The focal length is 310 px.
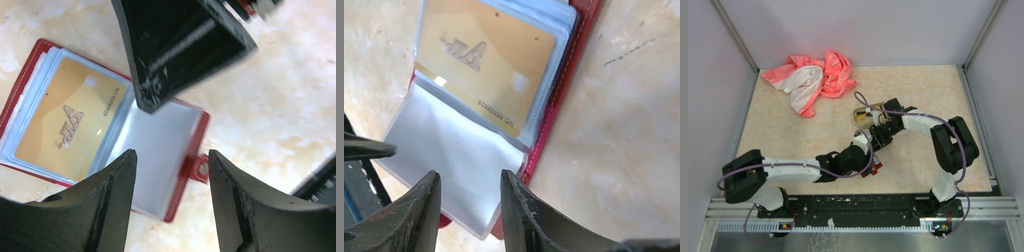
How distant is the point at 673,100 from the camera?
0.129 meters

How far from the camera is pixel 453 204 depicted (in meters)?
0.186

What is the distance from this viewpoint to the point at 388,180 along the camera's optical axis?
0.275 metres

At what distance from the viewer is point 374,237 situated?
2.70 inches

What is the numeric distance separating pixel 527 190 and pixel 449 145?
0.091m

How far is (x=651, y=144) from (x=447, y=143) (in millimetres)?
115

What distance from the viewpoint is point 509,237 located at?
10.7cm

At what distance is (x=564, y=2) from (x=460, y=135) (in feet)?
0.313

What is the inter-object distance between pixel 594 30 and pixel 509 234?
91 mm

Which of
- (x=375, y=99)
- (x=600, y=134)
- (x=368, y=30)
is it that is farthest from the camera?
(x=375, y=99)

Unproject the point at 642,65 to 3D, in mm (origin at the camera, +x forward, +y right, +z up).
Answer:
(131, 52, 24)

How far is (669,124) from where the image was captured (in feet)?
0.433

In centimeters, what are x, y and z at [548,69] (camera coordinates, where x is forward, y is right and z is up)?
(14.1, 1.6, 2.5)

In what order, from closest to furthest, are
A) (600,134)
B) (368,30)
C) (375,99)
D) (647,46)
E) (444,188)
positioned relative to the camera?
(647,46) < (600,134) < (444,188) < (368,30) < (375,99)

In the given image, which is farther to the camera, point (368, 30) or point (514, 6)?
point (368, 30)

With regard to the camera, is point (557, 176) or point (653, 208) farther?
point (557, 176)

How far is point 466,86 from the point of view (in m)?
0.171

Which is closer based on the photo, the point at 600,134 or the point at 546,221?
the point at 546,221

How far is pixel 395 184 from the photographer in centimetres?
26.7

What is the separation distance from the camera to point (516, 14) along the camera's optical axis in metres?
0.142

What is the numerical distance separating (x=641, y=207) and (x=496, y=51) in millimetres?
100

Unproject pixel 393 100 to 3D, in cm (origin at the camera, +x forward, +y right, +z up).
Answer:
(23.5, -9.3, 1.9)
